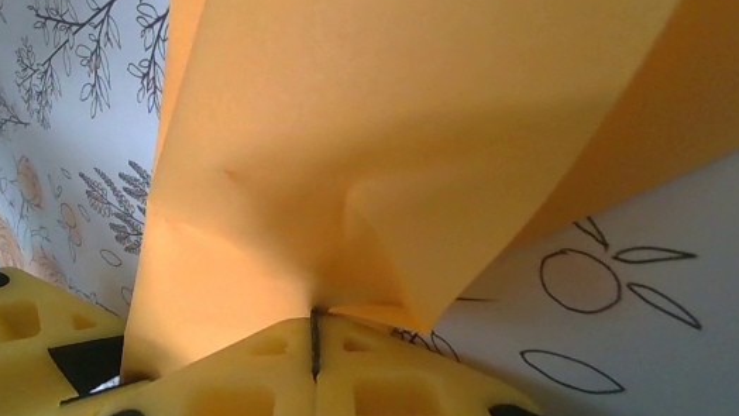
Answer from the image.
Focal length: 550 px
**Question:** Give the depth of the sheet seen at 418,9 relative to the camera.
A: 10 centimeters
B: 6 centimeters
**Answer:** B: 6 centimeters

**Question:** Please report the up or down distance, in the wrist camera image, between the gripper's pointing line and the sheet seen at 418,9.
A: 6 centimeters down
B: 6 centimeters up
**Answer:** B: 6 centimeters up

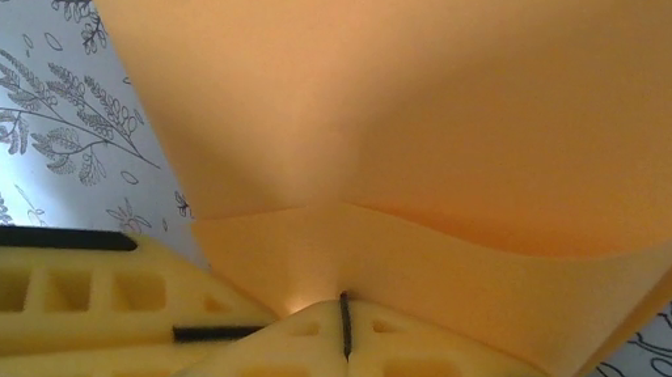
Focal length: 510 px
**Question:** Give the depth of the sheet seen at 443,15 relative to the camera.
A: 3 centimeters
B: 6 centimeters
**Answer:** B: 6 centimeters

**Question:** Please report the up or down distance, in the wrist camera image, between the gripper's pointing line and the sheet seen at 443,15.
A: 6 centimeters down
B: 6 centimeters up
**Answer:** B: 6 centimeters up

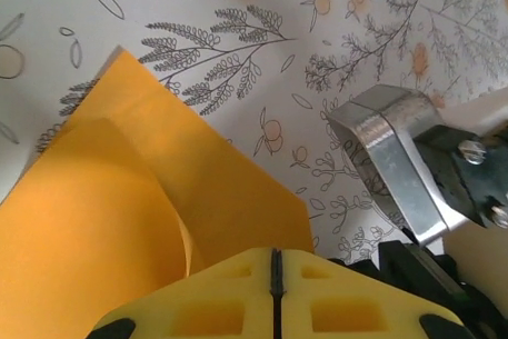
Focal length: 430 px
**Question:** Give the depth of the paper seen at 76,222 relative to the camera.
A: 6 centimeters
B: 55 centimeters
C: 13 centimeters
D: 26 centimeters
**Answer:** C: 13 centimeters

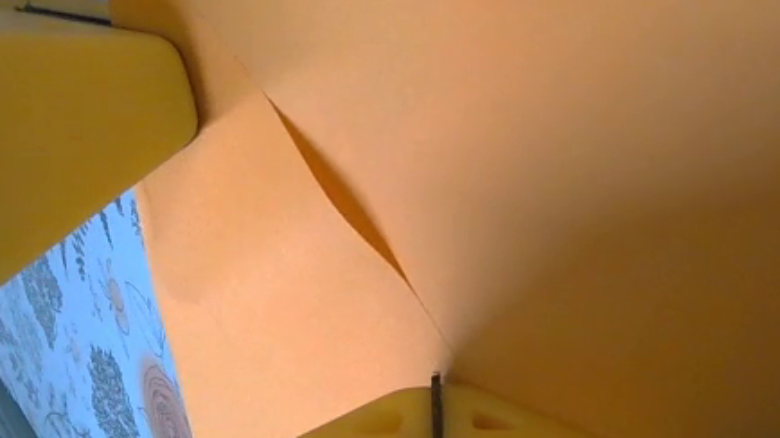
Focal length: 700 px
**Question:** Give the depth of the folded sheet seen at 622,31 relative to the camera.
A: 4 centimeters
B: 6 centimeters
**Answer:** B: 6 centimeters

